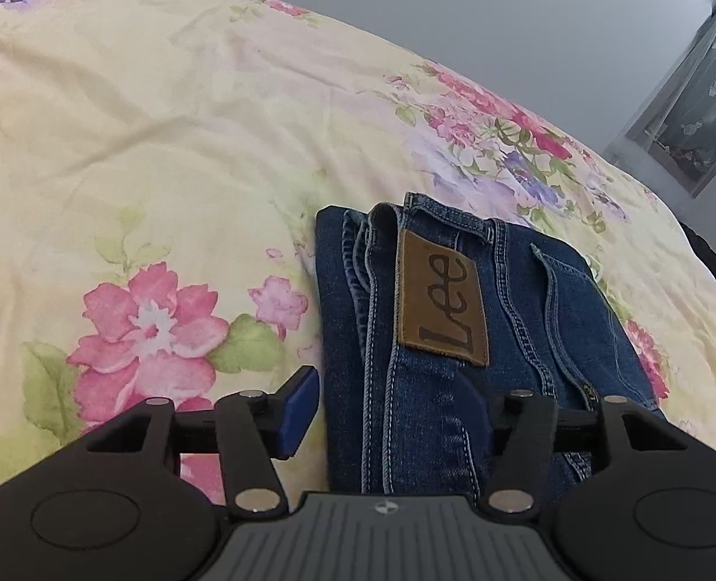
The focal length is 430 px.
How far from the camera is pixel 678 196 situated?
2.059m

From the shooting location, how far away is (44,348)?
146 mm

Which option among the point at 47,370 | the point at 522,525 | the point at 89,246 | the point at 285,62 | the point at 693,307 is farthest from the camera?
the point at 693,307

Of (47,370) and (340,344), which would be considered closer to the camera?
(47,370)

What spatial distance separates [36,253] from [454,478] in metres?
0.225

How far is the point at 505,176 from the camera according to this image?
449mm

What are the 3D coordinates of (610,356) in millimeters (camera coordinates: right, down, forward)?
(183, 50, 275)

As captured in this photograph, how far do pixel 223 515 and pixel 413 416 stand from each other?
13.5cm

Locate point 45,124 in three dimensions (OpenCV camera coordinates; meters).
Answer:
(-0.206, -0.104, 0.211)

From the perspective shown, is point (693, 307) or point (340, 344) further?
point (693, 307)

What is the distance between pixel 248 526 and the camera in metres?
0.056

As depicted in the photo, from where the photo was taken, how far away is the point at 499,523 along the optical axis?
0.183 ft

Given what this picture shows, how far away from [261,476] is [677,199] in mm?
2866

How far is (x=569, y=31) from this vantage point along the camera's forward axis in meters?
1.423

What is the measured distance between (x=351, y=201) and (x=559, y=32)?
1738mm

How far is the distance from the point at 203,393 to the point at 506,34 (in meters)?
1.799

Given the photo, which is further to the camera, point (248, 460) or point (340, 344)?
point (340, 344)

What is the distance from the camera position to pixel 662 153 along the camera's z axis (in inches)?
73.73

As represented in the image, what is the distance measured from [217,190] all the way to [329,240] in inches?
3.07

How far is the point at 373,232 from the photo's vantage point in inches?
9.93

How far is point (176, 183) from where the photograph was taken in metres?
0.240

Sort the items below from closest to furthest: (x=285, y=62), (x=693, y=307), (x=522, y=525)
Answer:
1. (x=522, y=525)
2. (x=285, y=62)
3. (x=693, y=307)

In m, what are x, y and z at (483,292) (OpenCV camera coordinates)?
(0.073, 0.002, 0.244)
